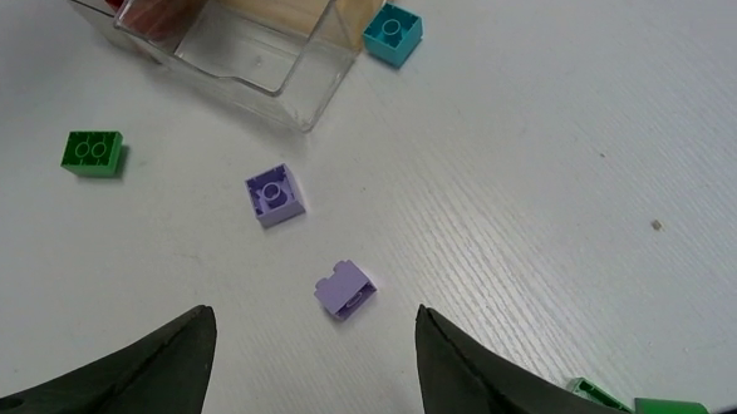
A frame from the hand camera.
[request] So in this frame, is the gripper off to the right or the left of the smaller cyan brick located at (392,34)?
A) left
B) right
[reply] A)
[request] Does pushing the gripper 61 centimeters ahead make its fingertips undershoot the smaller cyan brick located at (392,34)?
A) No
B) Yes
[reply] A)
